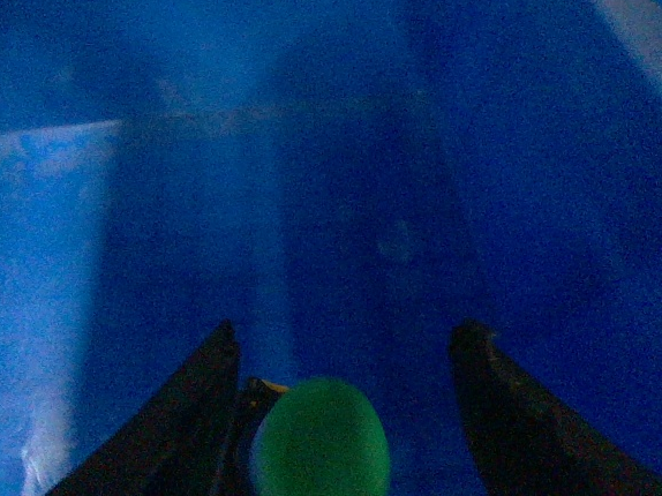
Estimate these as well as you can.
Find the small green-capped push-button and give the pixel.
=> (318, 448)
